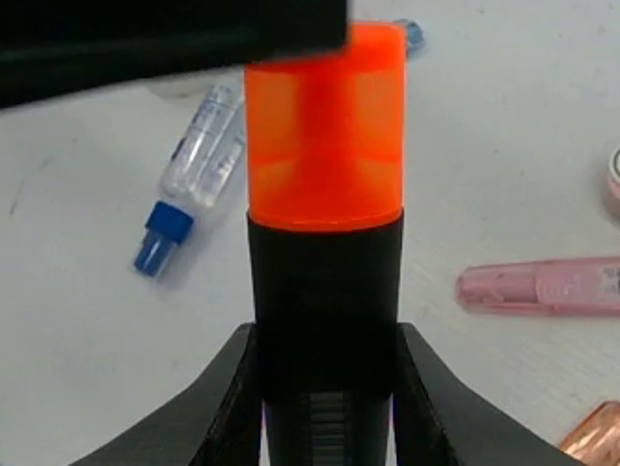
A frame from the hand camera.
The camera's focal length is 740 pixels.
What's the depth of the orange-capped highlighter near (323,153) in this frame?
I'd estimate 11.7 cm.
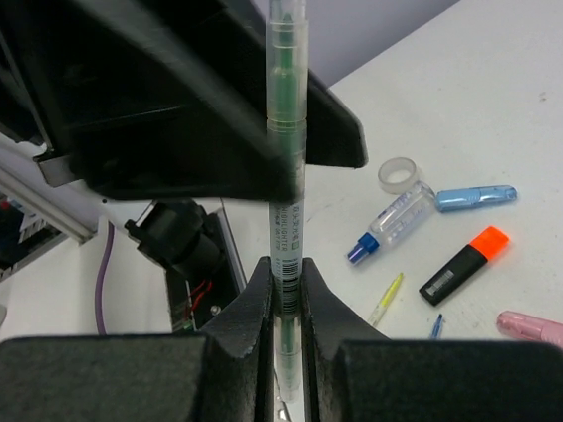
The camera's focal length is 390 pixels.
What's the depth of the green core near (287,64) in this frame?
I'd estimate 8.6 cm.
